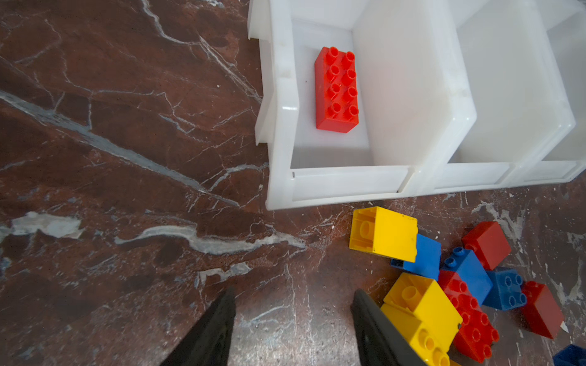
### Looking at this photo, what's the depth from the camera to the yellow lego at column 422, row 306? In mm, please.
153 millimeters

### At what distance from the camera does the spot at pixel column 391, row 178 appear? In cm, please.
15.4 centimeters

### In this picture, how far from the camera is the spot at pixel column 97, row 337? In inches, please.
4.8 inches

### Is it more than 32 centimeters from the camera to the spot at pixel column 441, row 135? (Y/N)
N

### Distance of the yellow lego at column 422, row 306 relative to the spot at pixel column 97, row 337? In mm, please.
211 millimeters

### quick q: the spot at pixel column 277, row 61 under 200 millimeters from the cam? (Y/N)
Y

